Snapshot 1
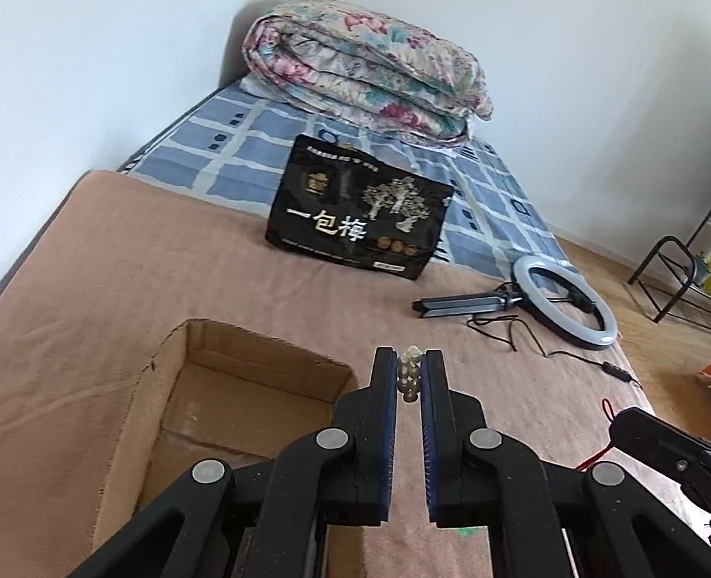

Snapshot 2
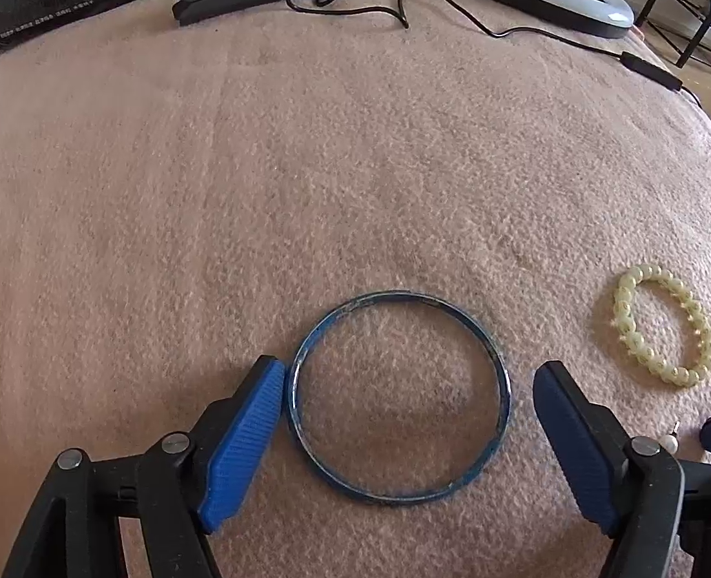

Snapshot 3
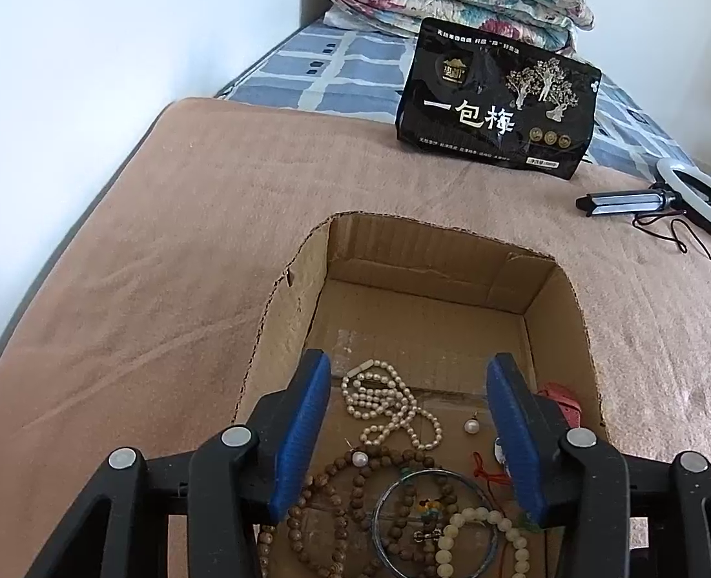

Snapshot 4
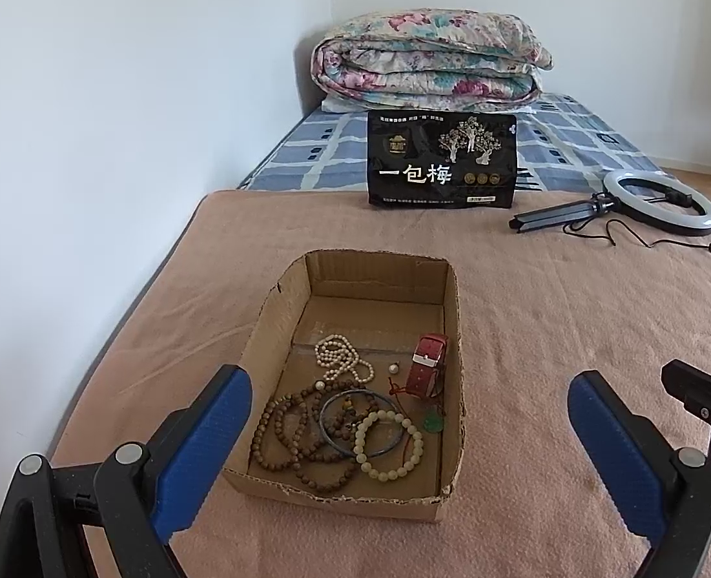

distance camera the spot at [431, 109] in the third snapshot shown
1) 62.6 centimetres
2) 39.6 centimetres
2)
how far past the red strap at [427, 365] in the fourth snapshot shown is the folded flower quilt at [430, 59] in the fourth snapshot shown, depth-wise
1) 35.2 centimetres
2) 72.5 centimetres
2)
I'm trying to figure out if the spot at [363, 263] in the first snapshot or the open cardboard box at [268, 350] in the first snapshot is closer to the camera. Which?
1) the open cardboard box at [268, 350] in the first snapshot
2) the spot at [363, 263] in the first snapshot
1)
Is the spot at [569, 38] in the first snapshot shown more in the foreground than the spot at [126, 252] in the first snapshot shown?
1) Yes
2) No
2)
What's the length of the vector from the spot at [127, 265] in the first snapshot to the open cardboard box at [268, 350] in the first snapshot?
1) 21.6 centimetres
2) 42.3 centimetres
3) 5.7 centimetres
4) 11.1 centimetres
1)
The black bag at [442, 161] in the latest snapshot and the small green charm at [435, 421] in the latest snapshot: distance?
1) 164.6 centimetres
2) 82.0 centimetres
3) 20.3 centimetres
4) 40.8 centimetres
4)
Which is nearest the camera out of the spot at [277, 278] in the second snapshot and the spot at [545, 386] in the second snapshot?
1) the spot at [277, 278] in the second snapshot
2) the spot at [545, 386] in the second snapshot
2)
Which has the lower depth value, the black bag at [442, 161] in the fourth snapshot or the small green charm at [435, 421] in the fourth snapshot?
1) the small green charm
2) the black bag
1)
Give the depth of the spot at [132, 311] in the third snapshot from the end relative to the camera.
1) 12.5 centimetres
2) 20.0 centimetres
1)
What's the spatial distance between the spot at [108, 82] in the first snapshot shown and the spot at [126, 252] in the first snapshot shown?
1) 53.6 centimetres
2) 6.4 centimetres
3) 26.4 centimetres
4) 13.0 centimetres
3)
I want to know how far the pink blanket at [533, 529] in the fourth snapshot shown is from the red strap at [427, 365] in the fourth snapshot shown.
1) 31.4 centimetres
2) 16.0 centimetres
2)
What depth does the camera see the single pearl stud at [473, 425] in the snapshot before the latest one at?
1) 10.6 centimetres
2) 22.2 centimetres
2)
